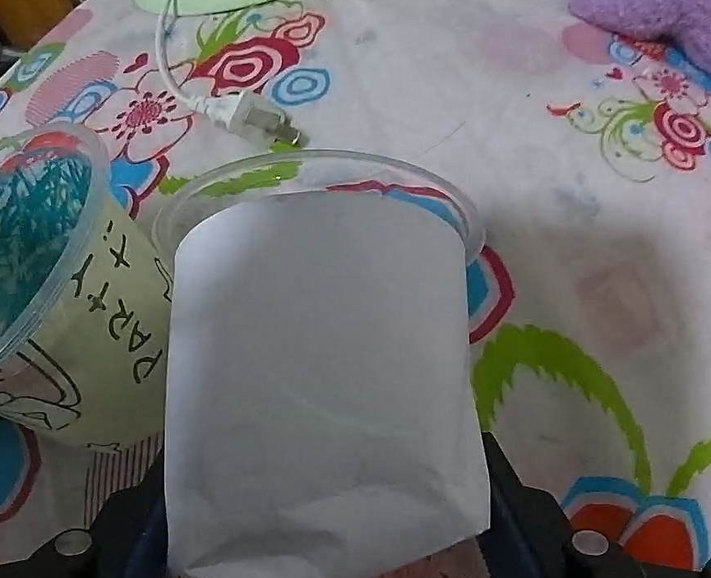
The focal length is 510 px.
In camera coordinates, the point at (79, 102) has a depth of 23.5 centimeters.
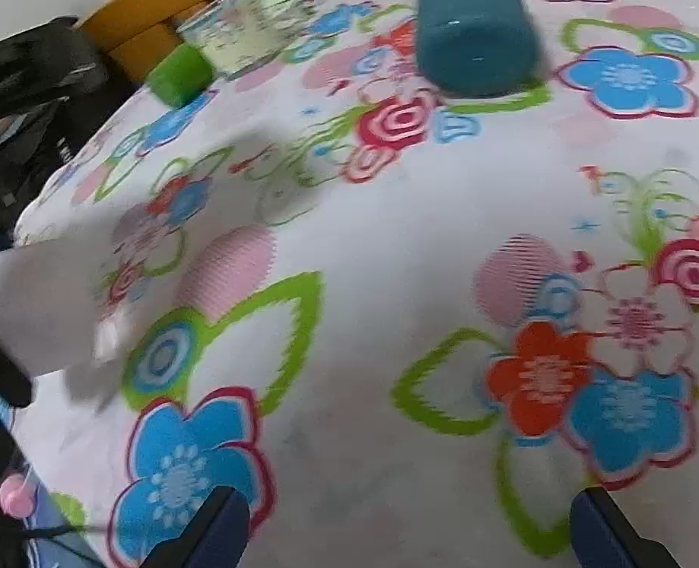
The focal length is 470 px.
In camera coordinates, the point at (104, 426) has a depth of 20.1 centimeters.
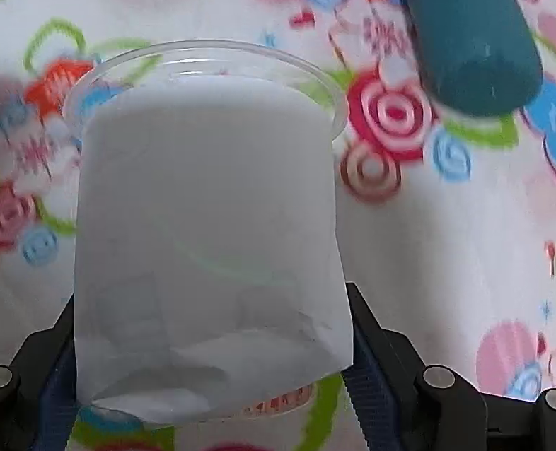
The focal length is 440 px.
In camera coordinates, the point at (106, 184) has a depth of 8.4 centimeters.
